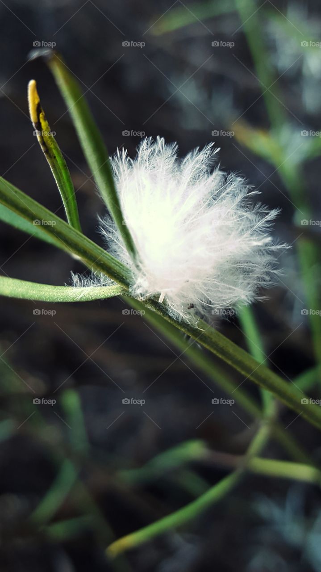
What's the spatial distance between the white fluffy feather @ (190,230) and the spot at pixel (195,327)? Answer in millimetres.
The straight-line distance between the white fluffy feather @ (190,230) and the spot at pixel (195,327) is 12 millimetres.

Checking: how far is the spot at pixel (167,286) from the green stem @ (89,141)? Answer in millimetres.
The spot at pixel (167,286) and the green stem @ (89,141) are 18 millimetres apart.

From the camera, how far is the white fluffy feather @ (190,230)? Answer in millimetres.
In camera coordinates, the white fluffy feather @ (190,230) has a depth of 77 millimetres.

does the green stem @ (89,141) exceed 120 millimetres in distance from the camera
No

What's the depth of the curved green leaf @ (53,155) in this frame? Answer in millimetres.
The curved green leaf @ (53,155) sits 67 millimetres from the camera.

